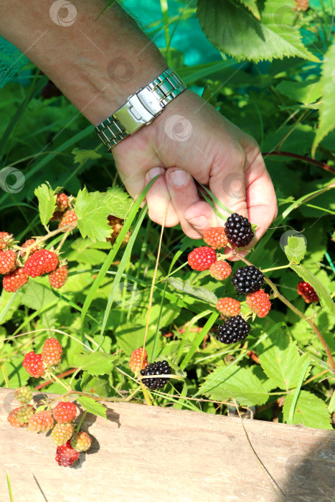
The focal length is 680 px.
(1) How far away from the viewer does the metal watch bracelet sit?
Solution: 17.6 in
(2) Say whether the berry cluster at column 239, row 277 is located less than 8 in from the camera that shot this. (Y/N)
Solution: N
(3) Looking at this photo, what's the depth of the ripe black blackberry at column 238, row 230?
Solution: 16.4 in
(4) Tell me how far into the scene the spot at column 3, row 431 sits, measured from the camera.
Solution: 17.3 in
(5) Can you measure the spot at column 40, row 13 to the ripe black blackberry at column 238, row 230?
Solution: 7.2 in
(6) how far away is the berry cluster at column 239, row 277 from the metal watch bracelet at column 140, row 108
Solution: 5.1 in
